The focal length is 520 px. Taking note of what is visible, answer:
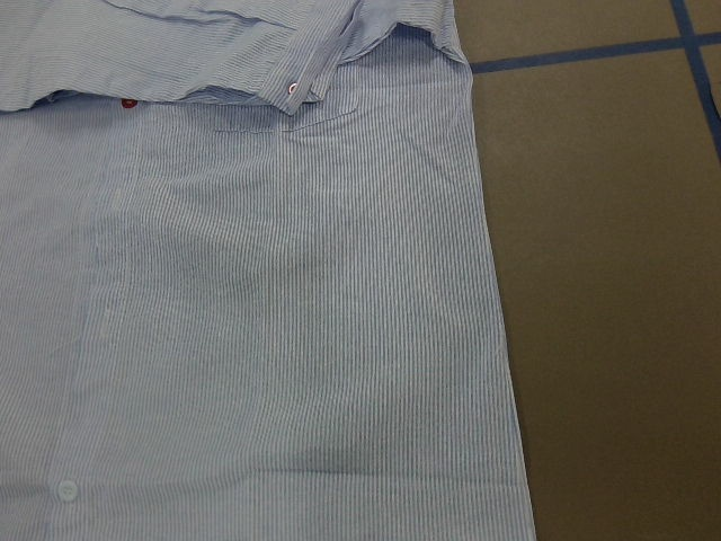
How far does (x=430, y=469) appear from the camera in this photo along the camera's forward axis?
30.2 centimetres

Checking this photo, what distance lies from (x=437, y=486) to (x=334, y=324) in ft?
0.376

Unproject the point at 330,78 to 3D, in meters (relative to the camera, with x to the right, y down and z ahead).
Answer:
(-0.024, -0.145, 0.397)

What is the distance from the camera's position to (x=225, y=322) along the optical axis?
344mm

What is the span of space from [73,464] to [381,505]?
0.194m

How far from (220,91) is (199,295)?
0.159 meters

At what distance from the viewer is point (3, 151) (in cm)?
41.5

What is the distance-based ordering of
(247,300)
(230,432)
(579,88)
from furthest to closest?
1. (579,88)
2. (247,300)
3. (230,432)

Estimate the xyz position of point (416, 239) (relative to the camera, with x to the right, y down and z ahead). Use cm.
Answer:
(3.6, -2.0, 34.8)

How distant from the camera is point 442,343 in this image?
0.323 m

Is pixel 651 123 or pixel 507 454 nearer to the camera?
pixel 507 454

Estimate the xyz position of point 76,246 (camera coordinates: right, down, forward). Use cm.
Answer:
(-20.8, -1.6, 37.8)

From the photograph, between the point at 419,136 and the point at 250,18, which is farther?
the point at 250,18

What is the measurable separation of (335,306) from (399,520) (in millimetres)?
132

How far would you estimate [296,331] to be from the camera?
0.337 meters

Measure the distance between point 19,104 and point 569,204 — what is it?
43.2 centimetres

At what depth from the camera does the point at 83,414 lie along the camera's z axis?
1.104ft

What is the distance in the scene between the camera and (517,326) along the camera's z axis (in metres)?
0.322

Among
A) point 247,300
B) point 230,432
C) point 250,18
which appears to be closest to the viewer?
point 230,432

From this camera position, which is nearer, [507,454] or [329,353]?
[507,454]

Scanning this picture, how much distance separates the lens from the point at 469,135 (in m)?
0.366

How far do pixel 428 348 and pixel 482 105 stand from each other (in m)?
0.182

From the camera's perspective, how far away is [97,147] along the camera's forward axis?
1.328 ft
